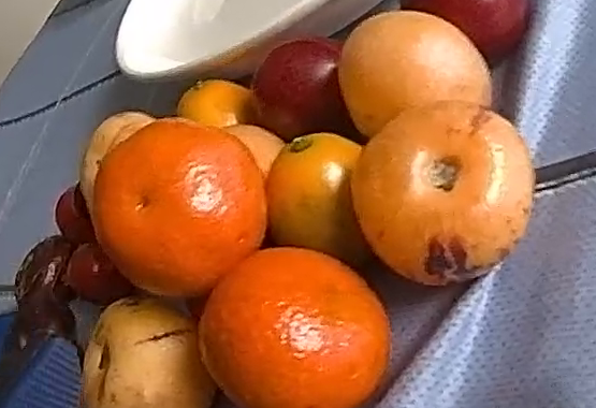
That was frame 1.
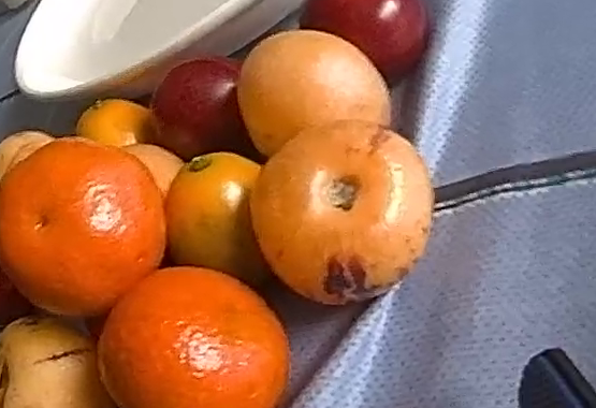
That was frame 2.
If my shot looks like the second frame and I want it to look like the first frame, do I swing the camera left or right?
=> Left.
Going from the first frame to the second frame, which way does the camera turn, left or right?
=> Right.
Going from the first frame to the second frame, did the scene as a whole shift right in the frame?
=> No.
